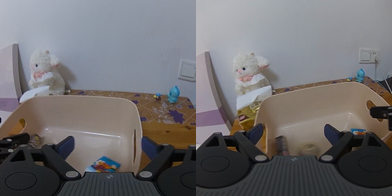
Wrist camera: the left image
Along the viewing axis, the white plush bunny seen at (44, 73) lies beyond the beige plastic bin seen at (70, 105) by 14.8 centimetres.
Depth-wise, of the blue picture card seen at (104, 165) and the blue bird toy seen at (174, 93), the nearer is the blue picture card.
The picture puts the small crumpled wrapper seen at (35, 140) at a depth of 30.5 centimetres.
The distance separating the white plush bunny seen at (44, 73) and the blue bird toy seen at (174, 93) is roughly 51.7 centimetres.
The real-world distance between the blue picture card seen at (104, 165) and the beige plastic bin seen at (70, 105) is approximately 16.8 centimetres.
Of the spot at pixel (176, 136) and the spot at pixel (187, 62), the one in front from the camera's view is the spot at pixel (176, 136).
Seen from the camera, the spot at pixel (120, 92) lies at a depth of 55.1 centimetres.
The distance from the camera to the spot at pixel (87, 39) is 47.0 centimetres.
